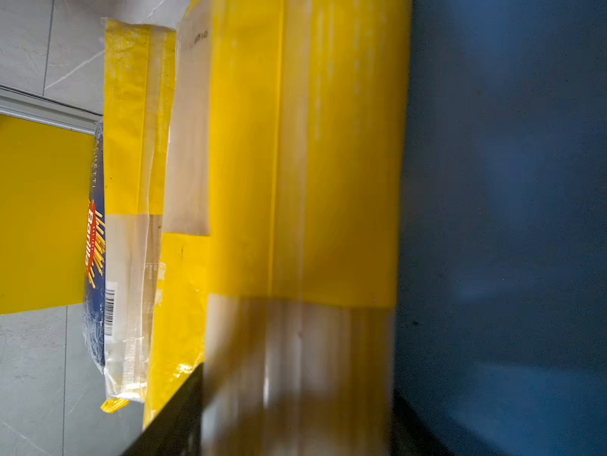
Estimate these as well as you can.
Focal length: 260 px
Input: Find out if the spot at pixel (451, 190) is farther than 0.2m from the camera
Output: No
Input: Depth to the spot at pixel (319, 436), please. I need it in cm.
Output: Estimated at 6.9cm.
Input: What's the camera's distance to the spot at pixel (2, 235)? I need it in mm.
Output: Roughly 253mm.
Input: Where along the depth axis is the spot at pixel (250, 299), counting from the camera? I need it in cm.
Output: Somewhere near 7.6cm.
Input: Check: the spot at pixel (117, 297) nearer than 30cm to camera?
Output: Yes
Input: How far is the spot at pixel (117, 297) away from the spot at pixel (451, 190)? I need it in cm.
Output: Roughly 20.9cm.
